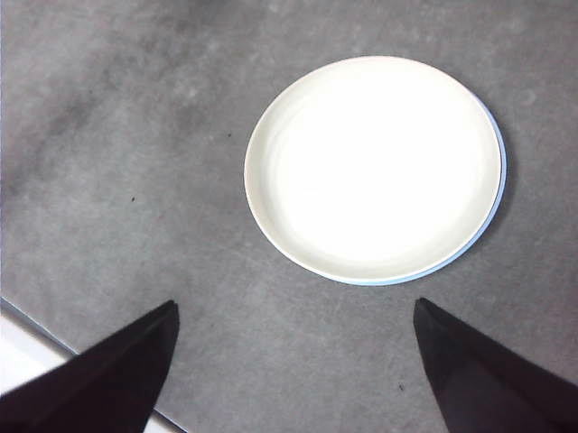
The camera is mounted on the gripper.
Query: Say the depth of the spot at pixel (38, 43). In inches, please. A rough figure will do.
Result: I'd say 23 in.
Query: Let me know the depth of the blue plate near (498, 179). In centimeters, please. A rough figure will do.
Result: I'd estimate 31 cm.
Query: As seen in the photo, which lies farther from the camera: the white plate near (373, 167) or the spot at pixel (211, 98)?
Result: The farther one is the spot at pixel (211, 98).
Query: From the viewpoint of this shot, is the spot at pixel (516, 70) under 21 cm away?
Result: no
